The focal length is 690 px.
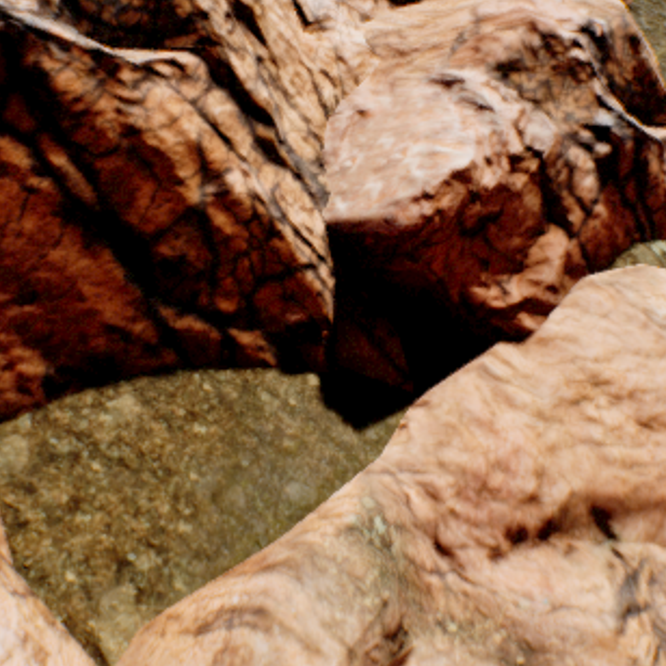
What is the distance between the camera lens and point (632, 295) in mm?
20372

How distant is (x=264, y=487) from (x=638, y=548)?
8.99m

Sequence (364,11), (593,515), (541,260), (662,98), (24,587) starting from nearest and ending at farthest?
(24,587) → (593,515) → (541,260) → (662,98) → (364,11)

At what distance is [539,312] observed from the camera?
20.0m

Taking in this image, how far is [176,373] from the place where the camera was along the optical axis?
1772 cm

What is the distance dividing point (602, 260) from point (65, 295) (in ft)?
51.3

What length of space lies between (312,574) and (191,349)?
19.7 feet

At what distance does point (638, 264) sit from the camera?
71.5ft

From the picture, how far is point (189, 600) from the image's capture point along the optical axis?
15443 millimetres

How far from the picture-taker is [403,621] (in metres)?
15.5

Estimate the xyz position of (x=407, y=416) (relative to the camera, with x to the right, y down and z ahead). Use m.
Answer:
(2.01, 2.02, 19.09)

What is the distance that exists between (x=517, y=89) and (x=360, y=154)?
5.49 m

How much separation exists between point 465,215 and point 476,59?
21.2ft

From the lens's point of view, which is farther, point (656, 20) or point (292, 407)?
point (656, 20)

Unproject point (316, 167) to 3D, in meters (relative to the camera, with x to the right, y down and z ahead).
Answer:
(-0.47, -4.99, 20.02)

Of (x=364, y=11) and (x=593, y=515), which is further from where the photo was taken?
(x=364, y=11)

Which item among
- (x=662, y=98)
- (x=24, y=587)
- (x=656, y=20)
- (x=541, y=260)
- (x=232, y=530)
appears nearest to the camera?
(x=24, y=587)

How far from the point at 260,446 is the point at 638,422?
31.7ft

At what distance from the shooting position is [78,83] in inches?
603

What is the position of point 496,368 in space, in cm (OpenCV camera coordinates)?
(441, 80, 1899)

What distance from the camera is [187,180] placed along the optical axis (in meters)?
16.7

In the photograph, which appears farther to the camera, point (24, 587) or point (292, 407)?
point (292, 407)

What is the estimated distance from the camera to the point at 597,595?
1645 centimetres
